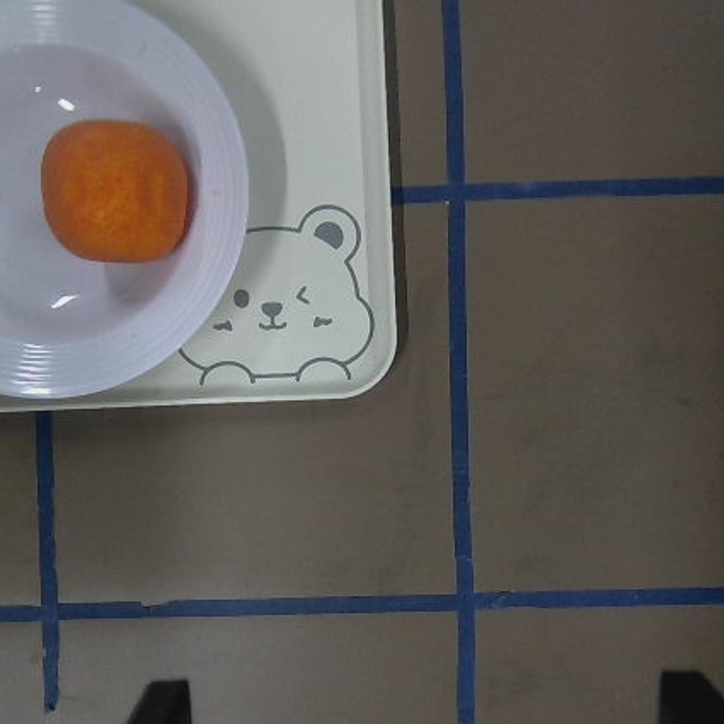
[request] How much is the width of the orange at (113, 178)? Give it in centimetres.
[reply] 7.2 centimetres
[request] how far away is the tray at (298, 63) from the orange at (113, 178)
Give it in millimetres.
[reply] 137 millimetres
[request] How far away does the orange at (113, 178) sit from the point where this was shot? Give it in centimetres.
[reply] 39.3 centimetres
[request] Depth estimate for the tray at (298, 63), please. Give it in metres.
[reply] 0.457 metres
